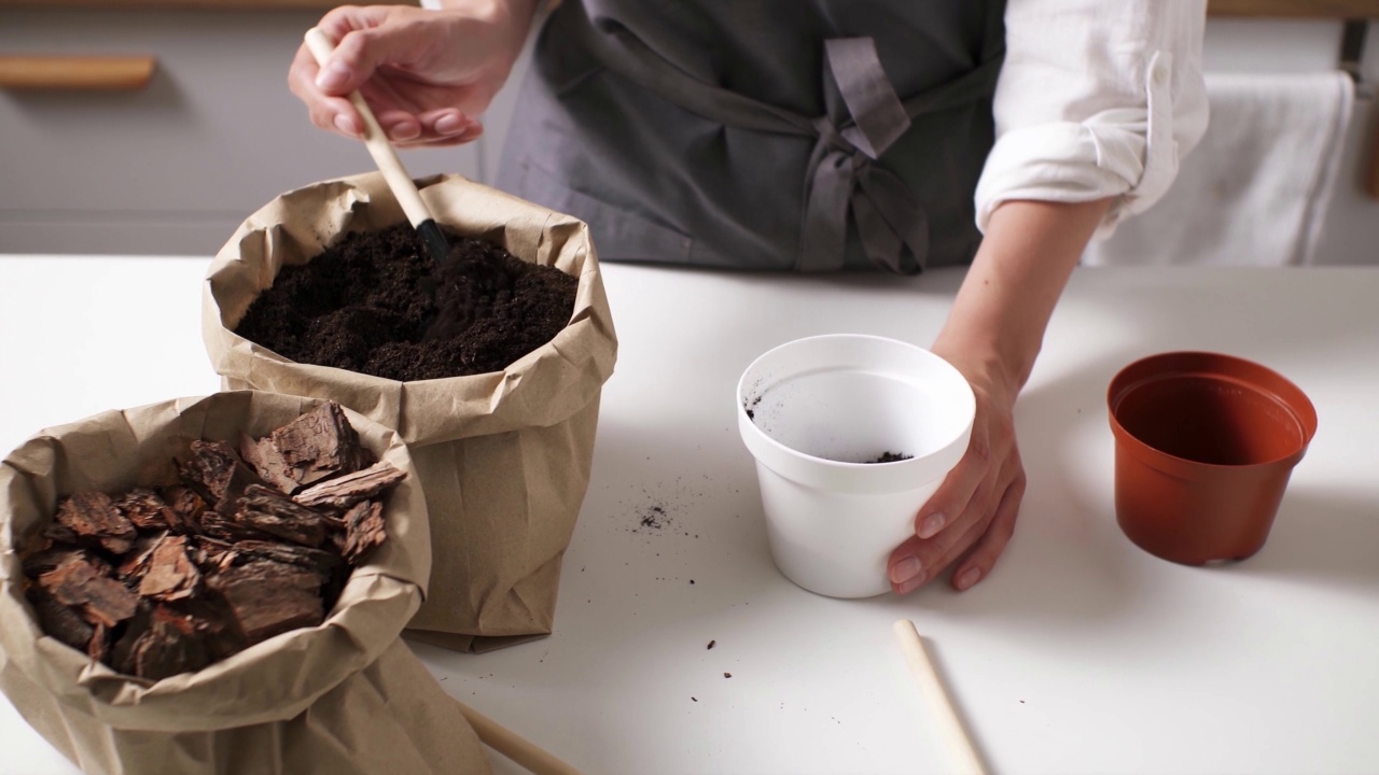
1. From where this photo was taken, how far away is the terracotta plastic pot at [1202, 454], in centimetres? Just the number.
82.6
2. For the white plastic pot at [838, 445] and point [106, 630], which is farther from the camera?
white plastic pot at [838, 445]
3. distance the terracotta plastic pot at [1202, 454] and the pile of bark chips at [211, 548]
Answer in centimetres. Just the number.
54.2
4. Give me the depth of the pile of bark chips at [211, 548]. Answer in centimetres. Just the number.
62.2
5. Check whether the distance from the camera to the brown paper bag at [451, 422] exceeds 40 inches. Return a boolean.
False
